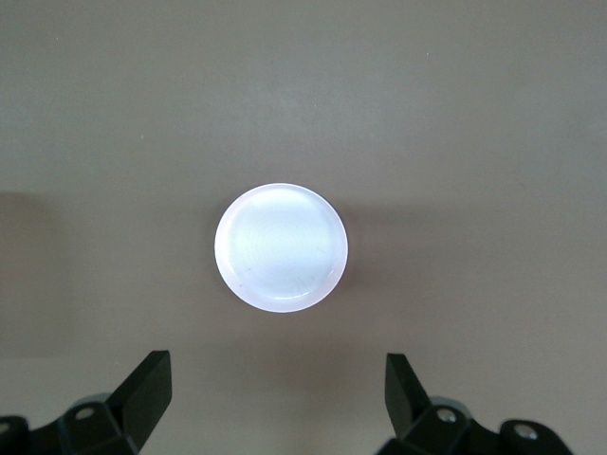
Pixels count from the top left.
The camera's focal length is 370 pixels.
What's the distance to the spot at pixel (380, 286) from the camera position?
~542 mm
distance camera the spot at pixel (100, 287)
~550 mm
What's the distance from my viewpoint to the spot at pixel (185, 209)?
~525 mm
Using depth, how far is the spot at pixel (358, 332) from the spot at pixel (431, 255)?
~158 mm
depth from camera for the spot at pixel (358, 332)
~556 mm
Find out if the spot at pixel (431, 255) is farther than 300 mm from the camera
yes
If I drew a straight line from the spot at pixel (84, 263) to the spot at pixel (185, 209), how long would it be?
~178 mm
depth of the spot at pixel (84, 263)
~543 mm
